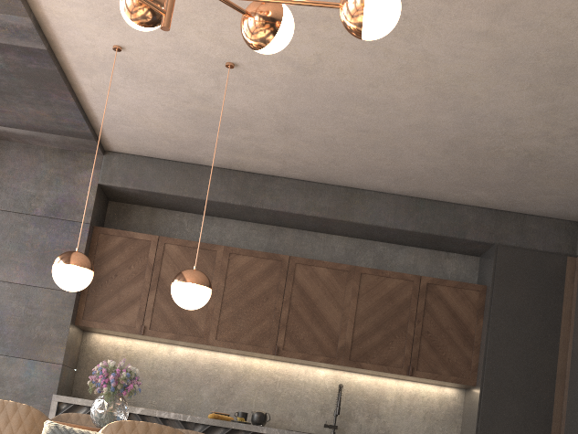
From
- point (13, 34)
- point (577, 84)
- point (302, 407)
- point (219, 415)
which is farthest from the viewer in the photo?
point (302, 407)

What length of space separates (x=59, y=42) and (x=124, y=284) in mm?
2327

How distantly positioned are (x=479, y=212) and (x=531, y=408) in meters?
1.69

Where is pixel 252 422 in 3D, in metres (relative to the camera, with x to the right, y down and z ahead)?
(-0.30, 1.71, 6.59)

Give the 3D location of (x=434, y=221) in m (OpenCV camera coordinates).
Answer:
(1.22, 0.04, 6.88)

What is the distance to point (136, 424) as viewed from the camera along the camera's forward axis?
3.63 metres

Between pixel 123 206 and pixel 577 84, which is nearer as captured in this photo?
pixel 577 84

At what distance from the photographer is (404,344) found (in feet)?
22.0

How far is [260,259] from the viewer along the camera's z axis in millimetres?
6873

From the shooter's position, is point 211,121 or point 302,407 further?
point 302,407

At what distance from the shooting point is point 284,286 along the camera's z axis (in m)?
6.81

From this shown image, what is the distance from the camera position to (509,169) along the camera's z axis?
19.8 ft

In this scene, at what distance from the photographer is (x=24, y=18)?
4789mm

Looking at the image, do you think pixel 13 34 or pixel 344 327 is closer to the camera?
pixel 13 34

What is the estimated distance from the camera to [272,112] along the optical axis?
568 cm

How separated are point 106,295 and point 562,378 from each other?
3.84m

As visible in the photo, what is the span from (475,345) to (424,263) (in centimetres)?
92

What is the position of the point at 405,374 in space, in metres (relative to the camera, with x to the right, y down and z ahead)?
(0.97, 1.31, 6.64)

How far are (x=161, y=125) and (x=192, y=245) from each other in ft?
3.79

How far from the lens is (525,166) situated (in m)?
5.94

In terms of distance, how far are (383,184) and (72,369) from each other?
10.1 feet

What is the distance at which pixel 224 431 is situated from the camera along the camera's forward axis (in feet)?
20.5

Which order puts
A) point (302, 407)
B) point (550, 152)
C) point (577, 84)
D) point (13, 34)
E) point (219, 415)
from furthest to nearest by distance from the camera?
point (302, 407) > point (219, 415) > point (550, 152) > point (13, 34) > point (577, 84)
